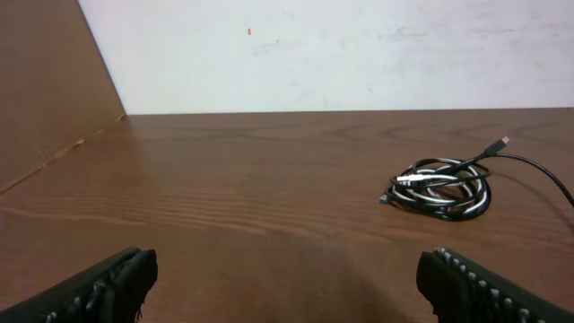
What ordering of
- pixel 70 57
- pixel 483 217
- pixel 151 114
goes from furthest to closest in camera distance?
pixel 151 114 → pixel 70 57 → pixel 483 217

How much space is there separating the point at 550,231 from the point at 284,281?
28.0 centimetres

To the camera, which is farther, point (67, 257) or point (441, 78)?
point (441, 78)

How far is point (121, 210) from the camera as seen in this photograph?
39.7 cm

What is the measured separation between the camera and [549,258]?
0.896ft

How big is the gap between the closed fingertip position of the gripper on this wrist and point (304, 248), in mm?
226

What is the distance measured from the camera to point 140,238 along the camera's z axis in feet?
1.143

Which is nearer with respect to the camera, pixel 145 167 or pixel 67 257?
pixel 67 257

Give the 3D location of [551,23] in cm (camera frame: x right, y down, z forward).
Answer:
(41.4, -21.8, 45.7)

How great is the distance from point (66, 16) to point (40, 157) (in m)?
0.276

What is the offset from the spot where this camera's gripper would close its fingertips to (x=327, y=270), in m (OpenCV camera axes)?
(0.039, 0.073, 0.191)

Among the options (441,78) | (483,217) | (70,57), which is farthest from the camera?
(70,57)

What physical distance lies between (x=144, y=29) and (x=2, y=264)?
0.460 m

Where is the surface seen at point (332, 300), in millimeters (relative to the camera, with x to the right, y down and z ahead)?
(39, 124, 260)

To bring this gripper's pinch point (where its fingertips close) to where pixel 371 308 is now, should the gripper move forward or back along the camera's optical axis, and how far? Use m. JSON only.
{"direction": "forward", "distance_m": 0.155}

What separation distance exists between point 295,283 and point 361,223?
0.349 feet

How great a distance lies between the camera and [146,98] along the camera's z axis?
2.190ft

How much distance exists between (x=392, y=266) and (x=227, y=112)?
48.5 centimetres

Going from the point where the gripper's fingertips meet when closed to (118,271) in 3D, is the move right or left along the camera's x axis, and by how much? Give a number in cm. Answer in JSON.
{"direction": "left", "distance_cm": 4.5}

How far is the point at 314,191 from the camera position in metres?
0.391

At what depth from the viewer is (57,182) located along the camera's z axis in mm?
474

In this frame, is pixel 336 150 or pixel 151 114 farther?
pixel 151 114

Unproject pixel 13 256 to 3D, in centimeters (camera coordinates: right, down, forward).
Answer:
(-32.7, 11.2, 34.3)

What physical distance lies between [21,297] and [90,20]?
540mm

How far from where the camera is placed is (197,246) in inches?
12.93

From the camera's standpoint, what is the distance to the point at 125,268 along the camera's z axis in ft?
0.266

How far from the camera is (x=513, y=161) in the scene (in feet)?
1.330
